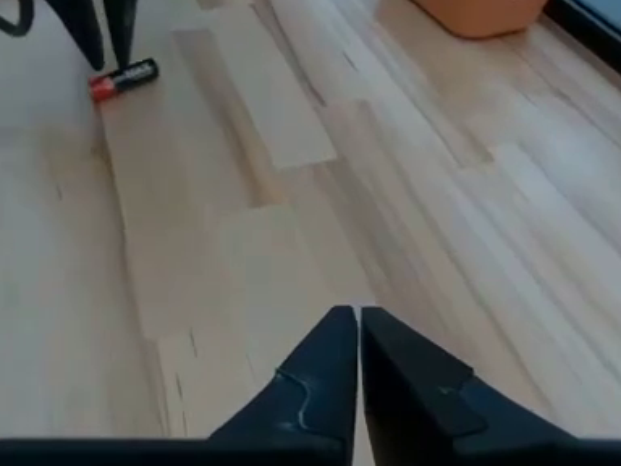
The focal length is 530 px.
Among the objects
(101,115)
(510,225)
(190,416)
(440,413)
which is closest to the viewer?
(440,413)

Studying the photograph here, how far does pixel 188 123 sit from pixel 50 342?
164 mm

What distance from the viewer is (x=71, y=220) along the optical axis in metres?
0.28

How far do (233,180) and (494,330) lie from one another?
165 mm

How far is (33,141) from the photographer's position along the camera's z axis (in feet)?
1.05

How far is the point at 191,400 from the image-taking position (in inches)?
8.75

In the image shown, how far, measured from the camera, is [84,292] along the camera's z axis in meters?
0.25

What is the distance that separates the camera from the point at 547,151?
1.140ft

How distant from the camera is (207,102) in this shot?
0.36 metres

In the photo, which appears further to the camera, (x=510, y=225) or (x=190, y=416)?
(x=510, y=225)

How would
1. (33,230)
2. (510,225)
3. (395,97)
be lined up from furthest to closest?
(395,97) → (510,225) → (33,230)

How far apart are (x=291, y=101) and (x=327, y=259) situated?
0.451ft

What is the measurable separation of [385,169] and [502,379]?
0.14m

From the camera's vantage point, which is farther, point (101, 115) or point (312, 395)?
point (101, 115)

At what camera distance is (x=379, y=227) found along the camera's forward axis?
0.963ft

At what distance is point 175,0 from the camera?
1.464 feet

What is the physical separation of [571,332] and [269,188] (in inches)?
6.96

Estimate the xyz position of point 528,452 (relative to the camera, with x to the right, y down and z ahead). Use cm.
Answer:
(1.7, 1.7, 4.0)

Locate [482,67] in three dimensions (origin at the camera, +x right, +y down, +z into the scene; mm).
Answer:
(133, -128, 408)

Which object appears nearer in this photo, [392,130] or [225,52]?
[392,130]

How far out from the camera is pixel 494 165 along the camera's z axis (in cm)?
33.4

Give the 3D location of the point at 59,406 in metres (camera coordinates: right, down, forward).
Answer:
(-0.106, 0.073, 0.217)

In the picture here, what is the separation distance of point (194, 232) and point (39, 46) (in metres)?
0.22
